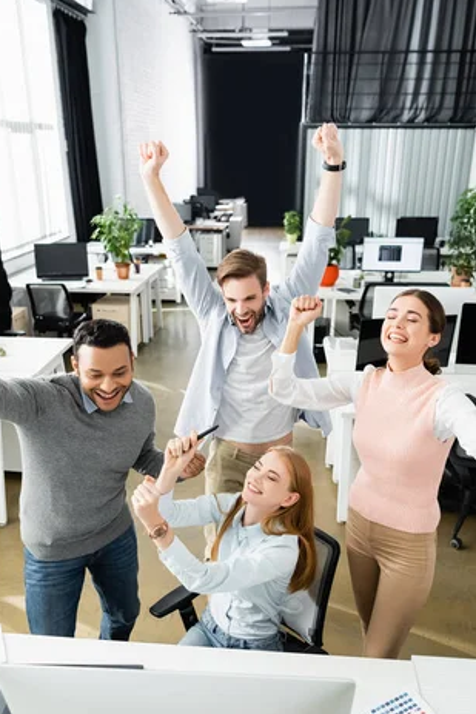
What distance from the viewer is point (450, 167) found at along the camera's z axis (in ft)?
31.4

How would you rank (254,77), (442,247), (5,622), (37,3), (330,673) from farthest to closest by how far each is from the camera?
(254,77) > (442,247) > (37,3) > (5,622) > (330,673)

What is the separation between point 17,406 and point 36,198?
21.4 ft

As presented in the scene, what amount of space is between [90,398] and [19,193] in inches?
243

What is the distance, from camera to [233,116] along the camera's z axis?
1641cm

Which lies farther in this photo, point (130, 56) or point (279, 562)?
point (130, 56)

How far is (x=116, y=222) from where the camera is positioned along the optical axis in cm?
628

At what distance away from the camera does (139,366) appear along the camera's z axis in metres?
6.33

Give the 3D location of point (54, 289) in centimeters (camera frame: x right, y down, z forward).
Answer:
(-173, -64, 590)

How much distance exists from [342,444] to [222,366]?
1.58 meters

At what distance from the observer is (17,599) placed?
9.74 feet

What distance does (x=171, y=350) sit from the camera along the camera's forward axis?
6.84 metres

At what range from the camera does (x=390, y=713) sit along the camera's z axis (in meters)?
1.52

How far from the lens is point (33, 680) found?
107cm

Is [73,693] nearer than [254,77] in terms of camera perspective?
Yes

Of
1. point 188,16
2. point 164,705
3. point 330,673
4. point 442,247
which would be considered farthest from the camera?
point 188,16

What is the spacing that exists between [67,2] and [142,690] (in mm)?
8326

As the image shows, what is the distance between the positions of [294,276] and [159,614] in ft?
4.29

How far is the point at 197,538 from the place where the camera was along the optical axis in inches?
138

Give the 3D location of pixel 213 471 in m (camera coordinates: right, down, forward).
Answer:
(-0.10, 0.46, 2.47)

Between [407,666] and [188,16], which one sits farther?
[188,16]

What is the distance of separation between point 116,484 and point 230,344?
651 millimetres

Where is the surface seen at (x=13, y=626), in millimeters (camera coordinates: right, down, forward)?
(-1035, 1240, 2779)
